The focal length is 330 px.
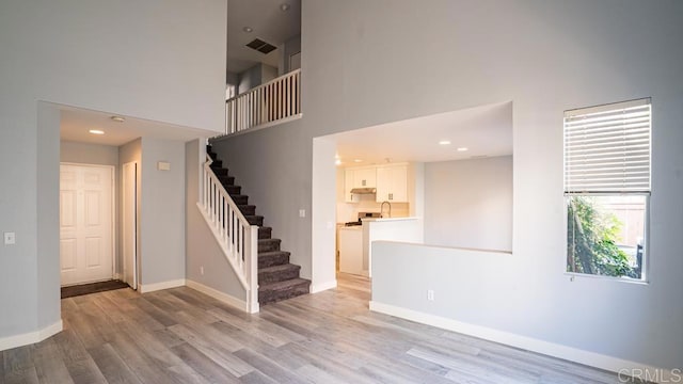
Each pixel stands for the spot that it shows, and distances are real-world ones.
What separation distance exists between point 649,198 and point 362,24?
3.78m

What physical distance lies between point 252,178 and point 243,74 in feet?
14.0

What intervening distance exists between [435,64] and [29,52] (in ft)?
14.1

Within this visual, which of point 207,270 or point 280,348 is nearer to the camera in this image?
point 280,348

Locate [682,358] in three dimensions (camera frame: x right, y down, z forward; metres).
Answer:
(2.63, 1.29, 2.58)

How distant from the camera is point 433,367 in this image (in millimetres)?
2963

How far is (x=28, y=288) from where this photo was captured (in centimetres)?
346

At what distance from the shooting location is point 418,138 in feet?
17.2

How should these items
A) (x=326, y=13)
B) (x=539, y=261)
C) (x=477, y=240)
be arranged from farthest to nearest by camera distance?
(x=477, y=240) > (x=326, y=13) > (x=539, y=261)

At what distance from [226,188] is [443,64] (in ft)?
15.3

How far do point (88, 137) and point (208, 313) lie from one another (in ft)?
11.4

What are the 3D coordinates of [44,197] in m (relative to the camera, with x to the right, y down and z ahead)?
(-3.24, 0.06, 3.64)

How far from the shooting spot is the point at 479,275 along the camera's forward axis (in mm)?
3559

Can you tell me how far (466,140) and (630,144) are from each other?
269 centimetres

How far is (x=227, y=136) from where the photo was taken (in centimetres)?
697

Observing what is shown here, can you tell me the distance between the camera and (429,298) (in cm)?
396

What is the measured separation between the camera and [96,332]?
376 cm

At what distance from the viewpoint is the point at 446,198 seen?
7.95 metres

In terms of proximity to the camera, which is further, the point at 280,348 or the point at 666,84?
the point at 280,348

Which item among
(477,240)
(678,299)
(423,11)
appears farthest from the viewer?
(477,240)

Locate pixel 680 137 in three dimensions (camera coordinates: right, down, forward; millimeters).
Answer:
(2621, -425, 2584)

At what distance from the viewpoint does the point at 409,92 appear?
4.07m

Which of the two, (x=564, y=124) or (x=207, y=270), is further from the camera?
(x=207, y=270)
